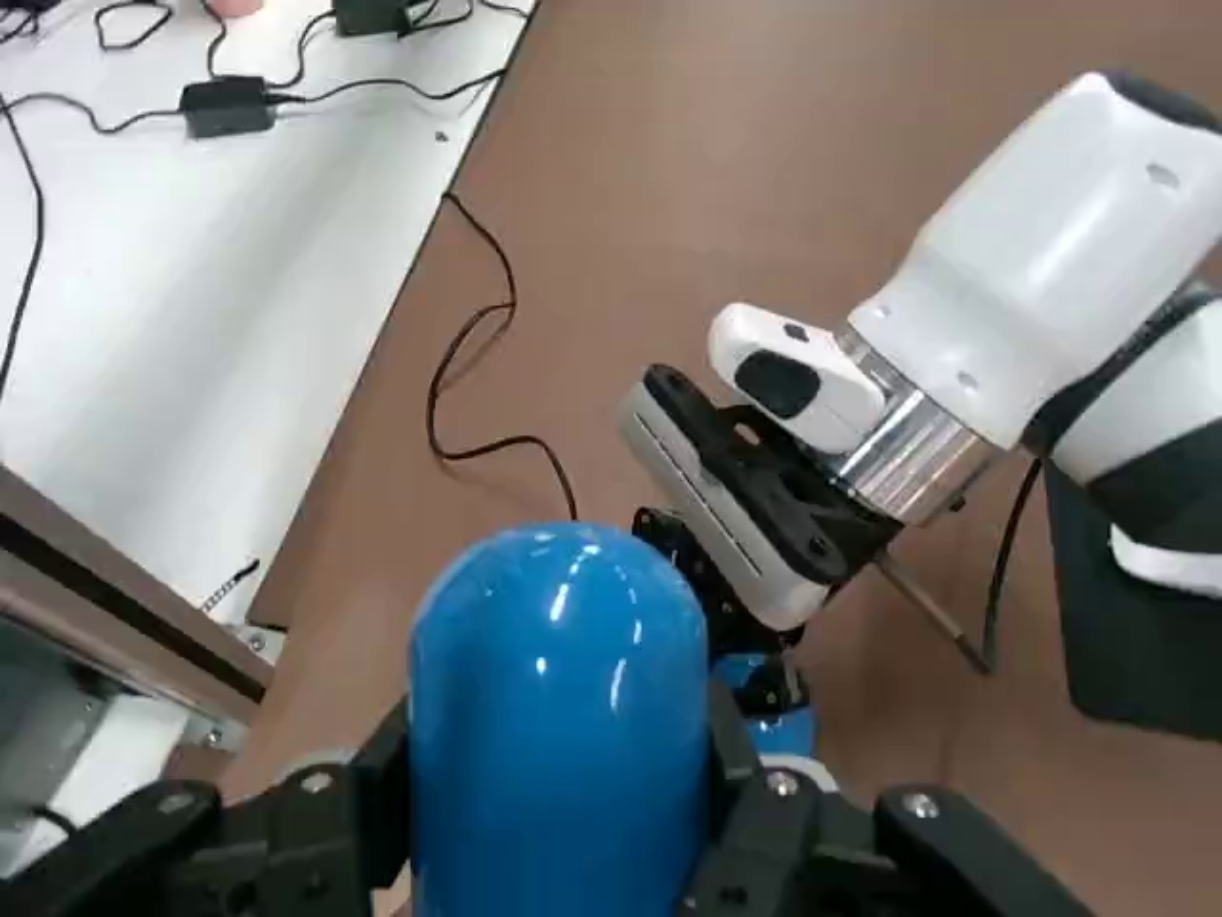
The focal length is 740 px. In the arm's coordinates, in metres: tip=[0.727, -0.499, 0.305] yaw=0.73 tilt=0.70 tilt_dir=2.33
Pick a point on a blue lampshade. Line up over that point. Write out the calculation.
Blue lampshade: at (554, 719)
Going straight down, the gripper lands at: (575, 709)
Offset right in the image ~ 0.002 m
Offset up in the image ~ -0.014 m
Image right, in the arm's axes = (cos(yaw), sin(yaw)) = (cos(0.73), sin(0.73)) = (0.745, 0.667)
Image up, in the arm's axes = (-sin(yaw), cos(yaw)) = (-0.667, 0.745)
Move = offset right * image right + offset up * image up = 0.002 * (0.745, 0.667) + (-0.014) * (-0.667, 0.745) = (0.011, -0.009) m
New position = tip + move = (0.727, -0.499) + (0.011, -0.009) = (0.738, -0.508) m
Distance to move = sqrt(0.011**2 + (-0.009)**2) = 0.014 m
Lined up to begin with (within 0.02 m)? 0.014 < 0.02, so yes
